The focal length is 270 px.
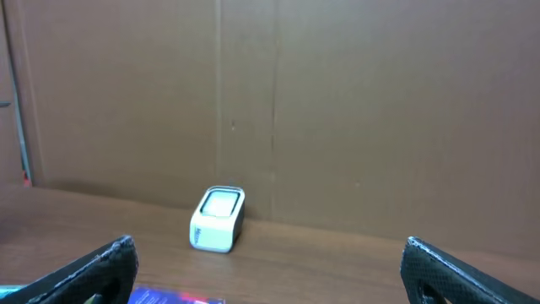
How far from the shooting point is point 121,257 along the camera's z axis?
0.086 meters

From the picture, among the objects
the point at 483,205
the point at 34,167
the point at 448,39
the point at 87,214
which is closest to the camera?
the point at 448,39

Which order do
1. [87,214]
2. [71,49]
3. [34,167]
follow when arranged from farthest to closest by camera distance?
[34,167] → [71,49] → [87,214]

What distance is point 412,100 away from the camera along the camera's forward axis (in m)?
0.543

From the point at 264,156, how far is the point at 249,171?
0.178 ft

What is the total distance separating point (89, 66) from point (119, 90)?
11.9 cm

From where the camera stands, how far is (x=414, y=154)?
560mm

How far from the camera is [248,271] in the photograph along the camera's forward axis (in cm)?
47.9

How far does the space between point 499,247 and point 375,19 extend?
20.55 inches

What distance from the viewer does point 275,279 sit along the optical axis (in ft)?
1.500

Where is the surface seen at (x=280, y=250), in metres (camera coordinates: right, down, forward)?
(0.026, 0.200, 0.547)

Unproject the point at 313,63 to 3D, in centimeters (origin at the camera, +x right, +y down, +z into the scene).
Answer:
(9.8, -18.4, 58.1)

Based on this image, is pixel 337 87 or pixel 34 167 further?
pixel 34 167

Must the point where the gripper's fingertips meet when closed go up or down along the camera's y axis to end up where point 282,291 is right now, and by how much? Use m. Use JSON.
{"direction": "down", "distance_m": 0.188}

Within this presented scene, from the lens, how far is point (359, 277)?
0.466 metres

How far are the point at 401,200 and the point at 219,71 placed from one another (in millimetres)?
499

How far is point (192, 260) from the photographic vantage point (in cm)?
50.6

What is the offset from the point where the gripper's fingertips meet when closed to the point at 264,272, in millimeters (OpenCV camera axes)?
(-5, 178, 382)

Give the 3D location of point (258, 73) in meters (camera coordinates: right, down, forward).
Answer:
(-0.020, -0.173, 0.620)

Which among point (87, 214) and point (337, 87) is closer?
point (337, 87)

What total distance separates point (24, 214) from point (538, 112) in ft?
3.729

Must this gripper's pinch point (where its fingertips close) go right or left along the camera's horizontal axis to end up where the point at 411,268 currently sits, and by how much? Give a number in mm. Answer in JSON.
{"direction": "right", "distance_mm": 47}

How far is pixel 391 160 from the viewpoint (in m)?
0.575

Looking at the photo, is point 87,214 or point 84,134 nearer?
point 87,214

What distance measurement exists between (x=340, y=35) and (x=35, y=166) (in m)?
1.019

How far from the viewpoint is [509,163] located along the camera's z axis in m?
0.516

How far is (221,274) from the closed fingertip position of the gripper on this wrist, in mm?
420
